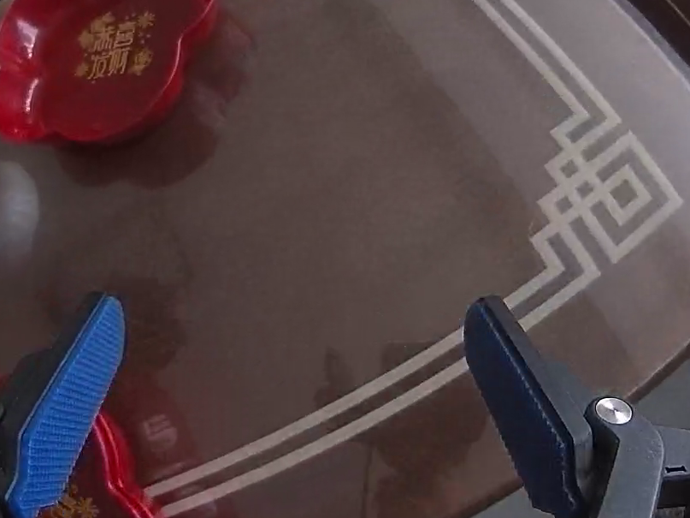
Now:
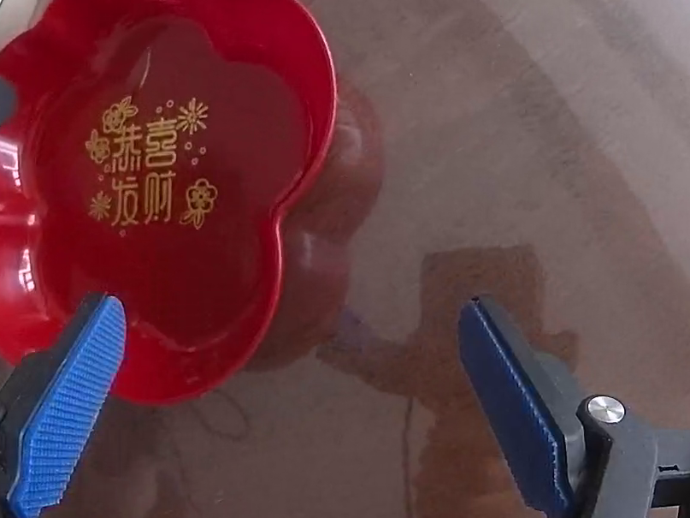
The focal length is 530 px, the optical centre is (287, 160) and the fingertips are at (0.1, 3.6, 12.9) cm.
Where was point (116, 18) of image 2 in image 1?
out of view
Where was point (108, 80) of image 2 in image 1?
[97, 1]
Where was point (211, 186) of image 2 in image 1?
[150, 52]
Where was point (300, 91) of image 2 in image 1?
[205, 1]
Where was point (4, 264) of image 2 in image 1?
[15, 96]
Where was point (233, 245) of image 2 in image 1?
[158, 80]
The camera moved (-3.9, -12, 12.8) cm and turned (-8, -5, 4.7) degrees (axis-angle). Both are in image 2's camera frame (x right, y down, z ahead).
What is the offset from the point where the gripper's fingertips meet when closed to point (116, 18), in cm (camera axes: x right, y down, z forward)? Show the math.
In image 1: out of view, so can't triangulate
Depth by eye ≈ 22.1 cm
Right of the camera ≈ -7.6 cm
Down from the camera ≈ -6.3 cm
From the fingertips = (right, down, depth) − fingertips = (-7.6, -6.3, 22.1) − (0.1, 3.6, 12.9) = (-7.7, -9.9, 9.2) cm
Would the fingertips close on that exact spot? no
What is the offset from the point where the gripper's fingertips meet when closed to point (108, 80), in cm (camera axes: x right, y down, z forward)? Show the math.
In image 1: (97, 1)
Lens distortion: too large to triangulate
Depth by eye ≈ 22.9 cm
Right of the camera ≈ -8.2 cm
Down from the camera ≈ -3.6 cm
From the fingertips = (right, down, depth) − fingertips = (-8.2, -3.6, 22.9) − (0.1, 3.6, 12.9) = (-8.3, -7.2, 10.0) cm
Would the fingertips close on that exact spot? no
